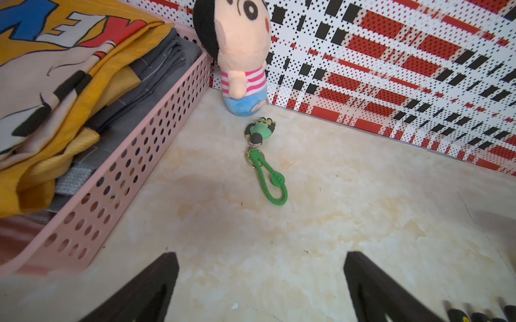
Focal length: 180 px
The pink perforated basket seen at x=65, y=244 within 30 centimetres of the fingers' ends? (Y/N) Y
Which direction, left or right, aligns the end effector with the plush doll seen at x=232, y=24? left
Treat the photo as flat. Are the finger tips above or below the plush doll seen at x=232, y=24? below
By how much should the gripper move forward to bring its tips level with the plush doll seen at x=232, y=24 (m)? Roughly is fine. ~0.20 metres
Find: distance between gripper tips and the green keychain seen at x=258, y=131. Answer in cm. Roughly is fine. ~22 centimetres
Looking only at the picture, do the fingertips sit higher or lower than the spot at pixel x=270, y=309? higher
